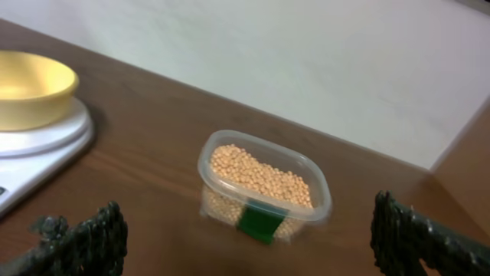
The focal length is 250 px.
Prompt: What distance is the pale-yellow bowl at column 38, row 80 from the robot's fingertips in centimeters?
Response: 35.6

Prompt: fingertips to the white scale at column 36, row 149 under 53 cm? Reply YES or NO.
Response: YES

